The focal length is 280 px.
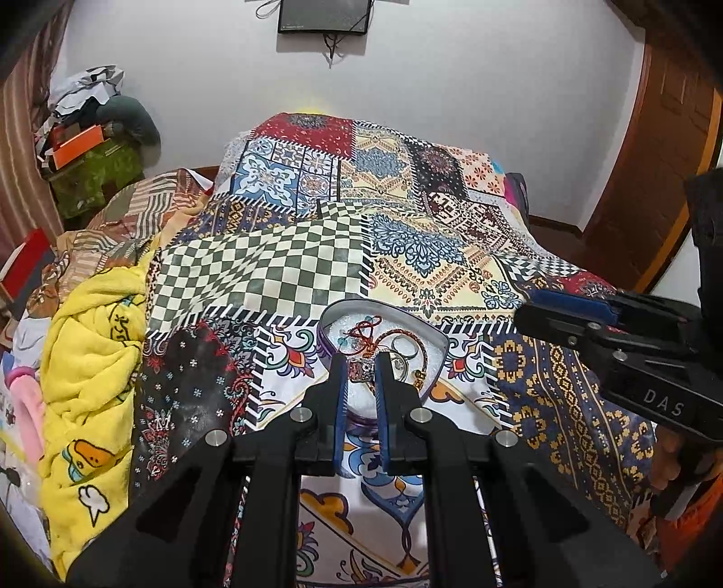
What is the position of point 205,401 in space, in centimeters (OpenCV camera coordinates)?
(-12.3, 8.7, 18.0)

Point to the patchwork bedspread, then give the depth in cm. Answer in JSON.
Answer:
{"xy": [429, 253], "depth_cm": 29.3}

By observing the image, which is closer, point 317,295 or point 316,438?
point 316,438

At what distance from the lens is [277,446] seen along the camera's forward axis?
0.064 metres

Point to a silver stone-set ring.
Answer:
[360,369]

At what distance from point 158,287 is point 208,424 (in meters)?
0.175

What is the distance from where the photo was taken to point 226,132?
1.153m

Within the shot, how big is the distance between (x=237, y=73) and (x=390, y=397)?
4.948 feet

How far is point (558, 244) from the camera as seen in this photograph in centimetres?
164.4

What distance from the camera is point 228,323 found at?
208mm

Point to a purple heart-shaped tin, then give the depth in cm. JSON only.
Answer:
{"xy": [436, 341], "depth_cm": 21.1}

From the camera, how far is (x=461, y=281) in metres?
0.272

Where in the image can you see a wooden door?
[654,172]

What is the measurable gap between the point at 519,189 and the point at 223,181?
151.9 cm

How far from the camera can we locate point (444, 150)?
719 millimetres

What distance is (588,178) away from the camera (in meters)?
1.445

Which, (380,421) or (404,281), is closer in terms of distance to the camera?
(380,421)

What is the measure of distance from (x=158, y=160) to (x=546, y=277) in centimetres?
182.2

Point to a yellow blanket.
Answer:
[94,343]

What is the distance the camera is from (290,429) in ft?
0.236

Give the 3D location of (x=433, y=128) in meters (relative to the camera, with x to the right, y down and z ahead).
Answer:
(0.378, -0.867, 1.268)

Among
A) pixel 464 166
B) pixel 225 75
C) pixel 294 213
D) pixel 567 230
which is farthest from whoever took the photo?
pixel 567 230
